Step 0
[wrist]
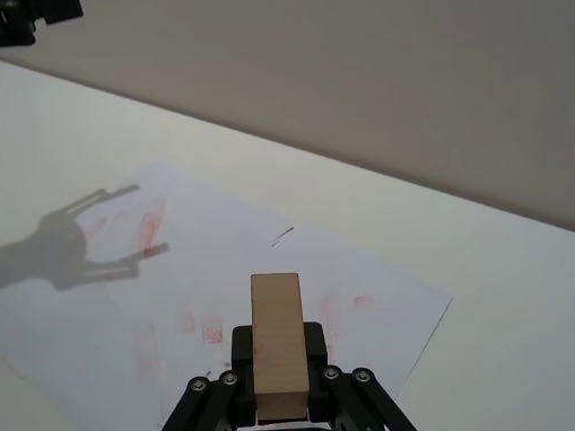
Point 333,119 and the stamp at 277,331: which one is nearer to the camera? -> the stamp at 277,331
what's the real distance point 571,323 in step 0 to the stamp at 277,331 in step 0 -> about 23.4 centimetres
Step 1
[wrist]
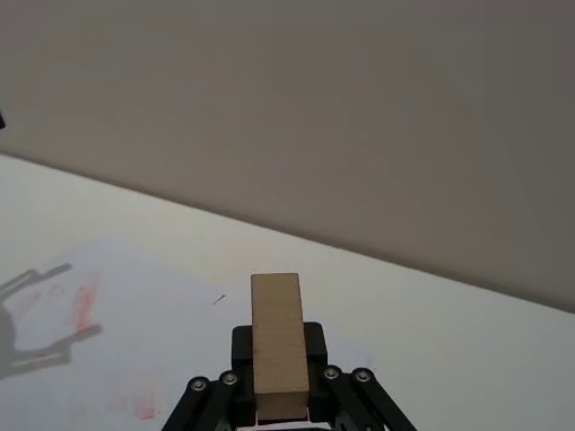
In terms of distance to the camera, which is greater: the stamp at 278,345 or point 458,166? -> point 458,166
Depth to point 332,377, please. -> about 14.5 centimetres
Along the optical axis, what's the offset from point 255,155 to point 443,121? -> about -8.7 centimetres
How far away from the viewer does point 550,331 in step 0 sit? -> about 28.9 centimetres
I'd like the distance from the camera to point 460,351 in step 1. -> about 33.2 centimetres
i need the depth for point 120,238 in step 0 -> about 35.2 centimetres
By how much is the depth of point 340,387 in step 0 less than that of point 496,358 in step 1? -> 18.8 centimetres
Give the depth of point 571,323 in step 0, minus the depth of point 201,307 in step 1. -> -6.7 centimetres
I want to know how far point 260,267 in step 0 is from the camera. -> about 32.8 centimetres
